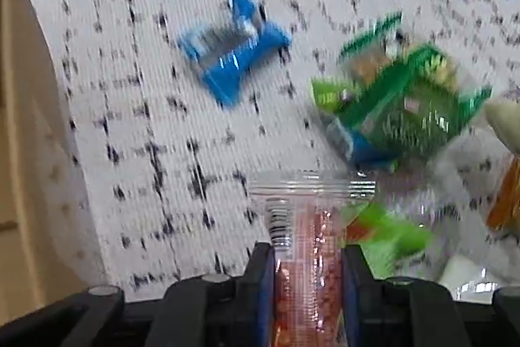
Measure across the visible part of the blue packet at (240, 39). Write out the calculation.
Actual size ≈ 4.9 cm
Edges: (200, 77), (265, 16)
Size in the image = √((265 - 200)² + (77 - 16)²) = 89 px
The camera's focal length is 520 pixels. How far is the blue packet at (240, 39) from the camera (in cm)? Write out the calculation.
Distance from the camera = focal length × actual size / size in the image = 520 × 4.9 / 89 = 28.6 cm
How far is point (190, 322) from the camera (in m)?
0.082
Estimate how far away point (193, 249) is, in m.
0.224
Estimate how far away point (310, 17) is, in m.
0.313
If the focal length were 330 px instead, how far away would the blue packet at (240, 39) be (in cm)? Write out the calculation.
Distance from the camera = focal length × actual size / size in the image = 330 × 4.9 / 89 = 18.2 cm
